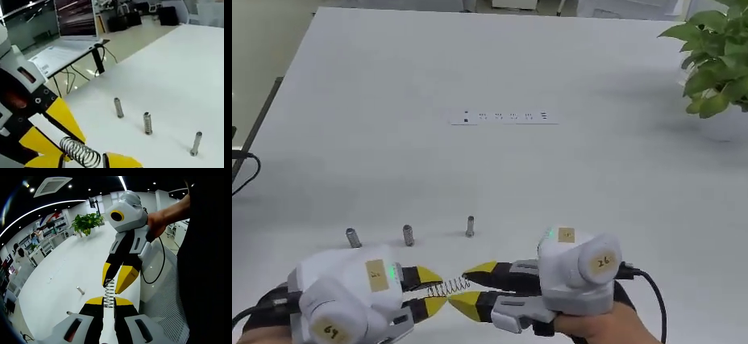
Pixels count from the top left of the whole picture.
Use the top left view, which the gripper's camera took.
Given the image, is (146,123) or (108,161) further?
(146,123)

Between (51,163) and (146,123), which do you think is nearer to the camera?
(51,163)

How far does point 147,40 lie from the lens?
3367mm

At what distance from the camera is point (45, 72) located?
457 millimetres

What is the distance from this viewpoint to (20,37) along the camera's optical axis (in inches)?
190.05

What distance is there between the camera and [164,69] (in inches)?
21.83

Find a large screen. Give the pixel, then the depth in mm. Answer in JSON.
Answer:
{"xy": [75, 7], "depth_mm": 562}

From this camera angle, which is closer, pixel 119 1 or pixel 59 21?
pixel 59 21

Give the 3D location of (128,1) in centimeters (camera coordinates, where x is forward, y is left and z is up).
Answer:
(498.0, -73.6, 292.2)

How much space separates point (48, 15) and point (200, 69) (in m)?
5.739

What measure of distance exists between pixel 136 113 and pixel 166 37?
64.7 centimetres

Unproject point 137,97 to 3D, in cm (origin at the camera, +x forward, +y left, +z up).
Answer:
(45.6, -7.8, -3.8)

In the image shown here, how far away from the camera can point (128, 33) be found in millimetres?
4354

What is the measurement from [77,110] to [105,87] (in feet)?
0.450

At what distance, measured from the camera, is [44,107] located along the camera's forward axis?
0.435 feet

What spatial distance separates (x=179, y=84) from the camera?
17.90 inches

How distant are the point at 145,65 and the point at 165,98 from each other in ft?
0.771

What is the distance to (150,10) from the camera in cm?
476.5
